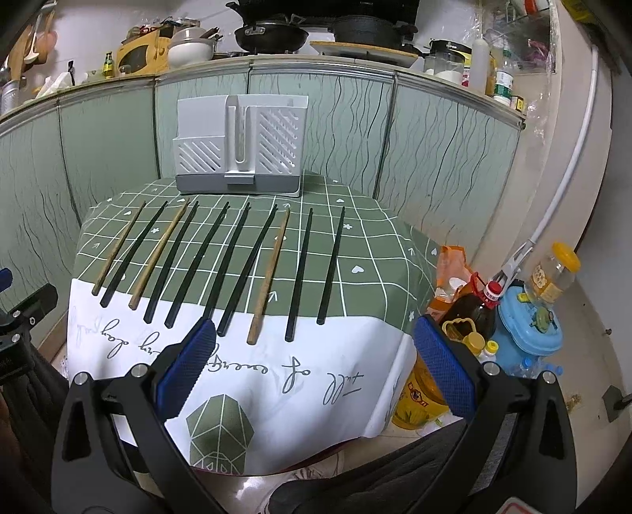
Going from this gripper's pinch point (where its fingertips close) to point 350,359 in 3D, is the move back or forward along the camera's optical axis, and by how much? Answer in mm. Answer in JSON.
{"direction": "forward", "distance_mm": 68}

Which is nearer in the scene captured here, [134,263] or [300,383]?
[300,383]

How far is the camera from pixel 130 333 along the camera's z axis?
6.76 inches

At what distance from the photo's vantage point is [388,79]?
53.5 cm

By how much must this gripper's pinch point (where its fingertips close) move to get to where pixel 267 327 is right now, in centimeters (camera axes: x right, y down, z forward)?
(-4.3, 3.1, 8.1)

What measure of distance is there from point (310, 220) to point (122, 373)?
0.31 m

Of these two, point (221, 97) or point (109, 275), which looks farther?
point (221, 97)

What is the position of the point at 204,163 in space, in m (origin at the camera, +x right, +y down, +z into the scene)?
(-0.194, -0.158, 0.381)

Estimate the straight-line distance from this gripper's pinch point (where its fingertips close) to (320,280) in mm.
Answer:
139

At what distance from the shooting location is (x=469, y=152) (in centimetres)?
57.8

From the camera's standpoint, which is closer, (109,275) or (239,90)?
(109,275)

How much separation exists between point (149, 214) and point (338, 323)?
0.35m

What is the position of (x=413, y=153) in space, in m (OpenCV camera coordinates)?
(0.295, -0.291, 0.630)

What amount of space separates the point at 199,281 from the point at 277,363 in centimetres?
12.7

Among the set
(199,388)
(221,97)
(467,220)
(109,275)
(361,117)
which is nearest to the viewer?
(199,388)

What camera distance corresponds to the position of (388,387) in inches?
9.62

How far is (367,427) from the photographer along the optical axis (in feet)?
0.76

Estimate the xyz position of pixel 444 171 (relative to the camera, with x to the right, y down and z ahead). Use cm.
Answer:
(39.8, -24.7, 63.5)

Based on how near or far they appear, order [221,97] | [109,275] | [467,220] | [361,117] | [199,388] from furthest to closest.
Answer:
[467,220]
[361,117]
[221,97]
[109,275]
[199,388]

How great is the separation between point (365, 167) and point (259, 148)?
1.390 feet

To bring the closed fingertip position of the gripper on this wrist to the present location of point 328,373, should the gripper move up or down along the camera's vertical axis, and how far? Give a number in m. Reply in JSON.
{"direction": "down", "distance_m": 0.061}

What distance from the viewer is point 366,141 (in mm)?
658

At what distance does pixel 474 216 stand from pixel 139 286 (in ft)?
2.92

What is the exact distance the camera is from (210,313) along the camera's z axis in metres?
0.21

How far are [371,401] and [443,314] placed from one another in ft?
1.40

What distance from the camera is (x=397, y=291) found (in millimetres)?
270

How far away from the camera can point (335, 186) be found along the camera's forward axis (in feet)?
1.65
